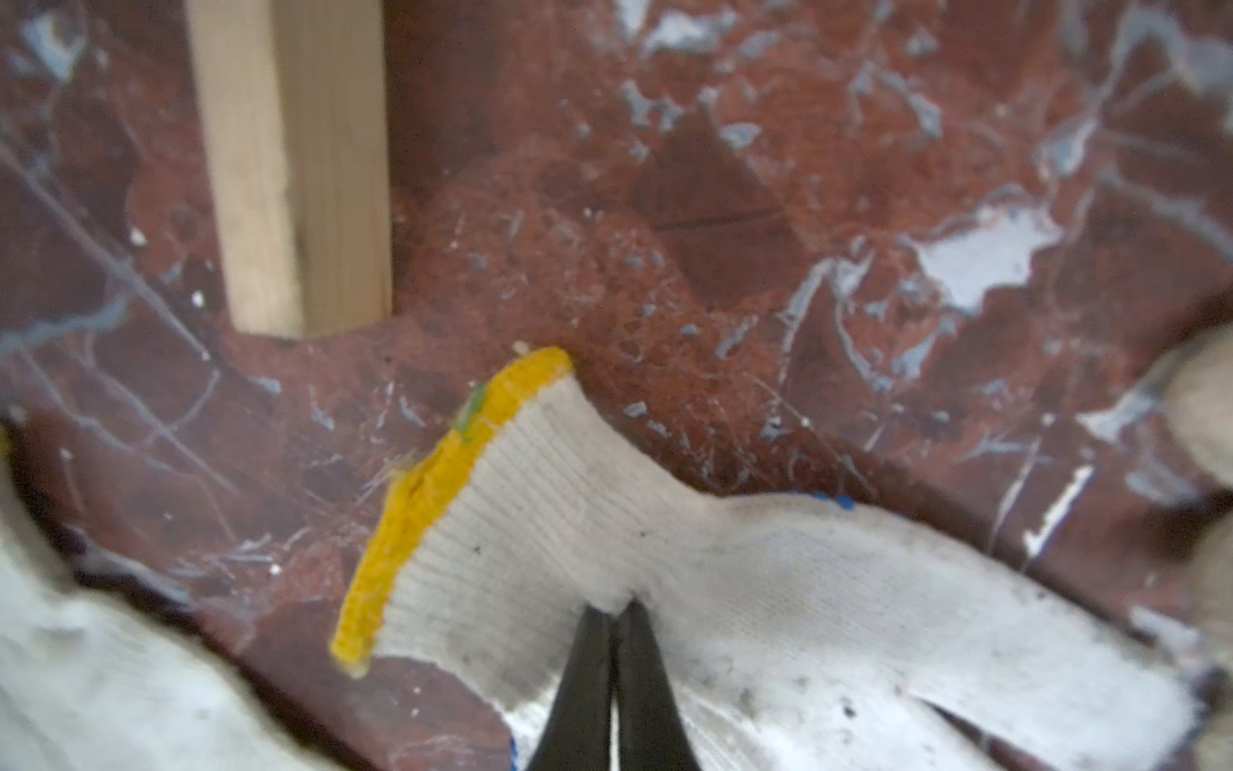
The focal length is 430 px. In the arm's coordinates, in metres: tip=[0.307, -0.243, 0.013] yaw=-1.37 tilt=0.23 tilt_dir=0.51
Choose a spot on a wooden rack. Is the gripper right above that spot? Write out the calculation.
Wooden rack: at (287, 166)
Going straight down, the gripper lands at: (616, 610)
Offset right in the picture ≈ -0.044 m
Offset up in the picture ≈ 0.085 m
Picture right, in the arm's axes = (cos(yaw), sin(yaw)) = (cos(-1.37), sin(-1.37)) = (0.199, -0.980)
Picture up, in the arm's axes = (-sin(yaw), cos(yaw)) = (0.980, 0.199)
Move = offset right × picture right + offset up × picture up = -0.044 × (0.199, -0.980) + 0.085 × (0.980, 0.199) = (0.075, 0.060) m
Goal = tip + move = (0.307, -0.243) + (0.075, 0.060) = (0.382, -0.183) m
Length of the move = √(0.075² + 0.060²) = 0.096 m
Lined up (within 0.02 m)? 0.096 ≥ 0.02, so no
